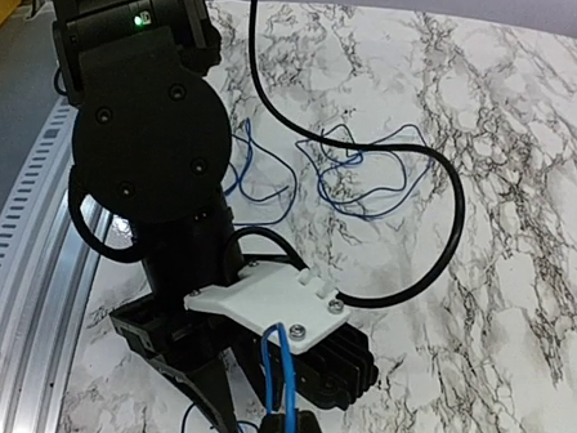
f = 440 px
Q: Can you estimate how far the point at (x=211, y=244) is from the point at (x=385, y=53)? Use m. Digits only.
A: 0.419
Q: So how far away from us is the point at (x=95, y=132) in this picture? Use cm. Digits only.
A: 14.1
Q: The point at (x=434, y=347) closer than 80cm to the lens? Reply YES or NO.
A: YES
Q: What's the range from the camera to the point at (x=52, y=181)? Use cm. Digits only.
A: 41.1
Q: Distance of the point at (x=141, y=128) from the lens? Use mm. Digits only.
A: 145
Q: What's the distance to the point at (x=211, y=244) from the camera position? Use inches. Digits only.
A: 8.8
